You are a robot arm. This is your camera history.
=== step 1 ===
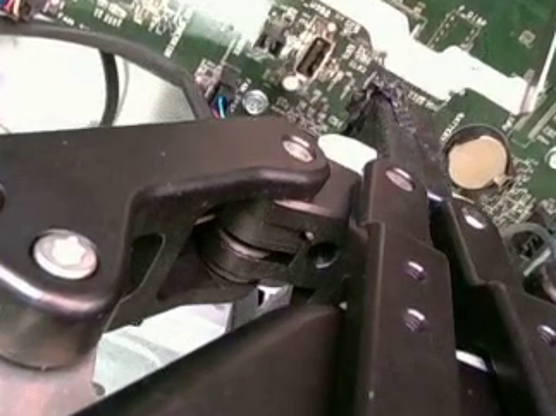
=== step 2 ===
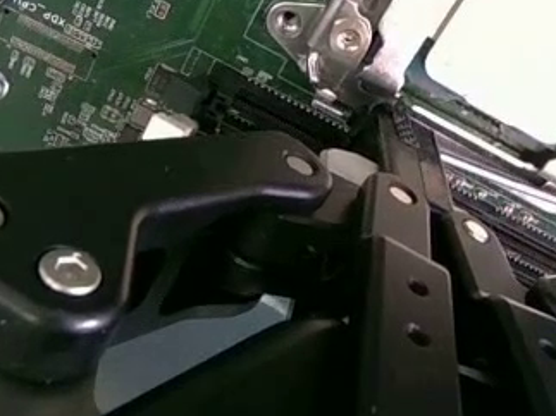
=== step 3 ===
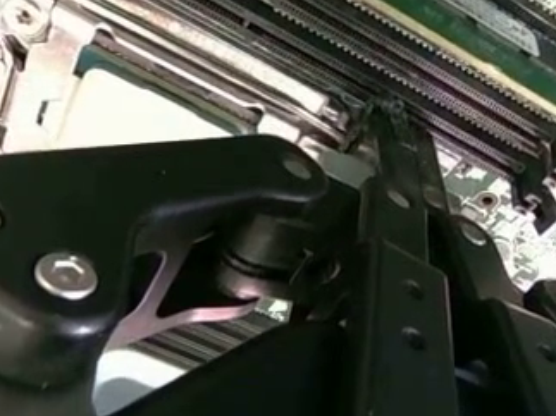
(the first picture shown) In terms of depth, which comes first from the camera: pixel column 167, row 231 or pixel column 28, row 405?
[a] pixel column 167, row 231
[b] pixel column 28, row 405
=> [b] pixel column 28, row 405
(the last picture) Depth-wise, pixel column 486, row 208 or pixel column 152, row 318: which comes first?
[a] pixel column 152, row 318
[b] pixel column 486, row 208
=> [a] pixel column 152, row 318
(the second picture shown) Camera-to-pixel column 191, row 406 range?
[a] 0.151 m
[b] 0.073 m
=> [b] 0.073 m
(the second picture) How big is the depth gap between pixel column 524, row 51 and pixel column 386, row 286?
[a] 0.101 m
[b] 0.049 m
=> [b] 0.049 m
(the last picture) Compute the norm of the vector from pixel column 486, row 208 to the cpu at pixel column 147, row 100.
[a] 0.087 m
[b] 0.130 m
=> [a] 0.087 m
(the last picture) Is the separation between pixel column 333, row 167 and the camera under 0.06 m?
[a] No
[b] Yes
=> [a] No
